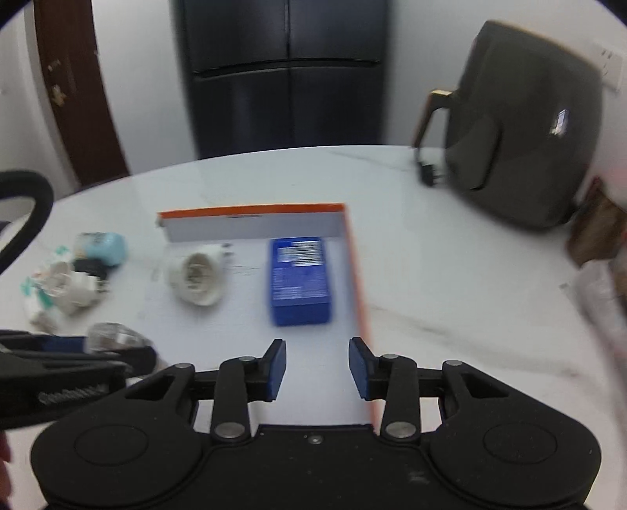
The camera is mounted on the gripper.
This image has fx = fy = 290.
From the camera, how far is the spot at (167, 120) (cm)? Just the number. 101.5
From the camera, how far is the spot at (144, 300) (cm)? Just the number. 29.3
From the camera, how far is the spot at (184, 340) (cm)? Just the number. 26.0
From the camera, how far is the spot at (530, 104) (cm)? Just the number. 25.2
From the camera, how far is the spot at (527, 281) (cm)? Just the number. 31.2
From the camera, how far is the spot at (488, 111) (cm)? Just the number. 30.2
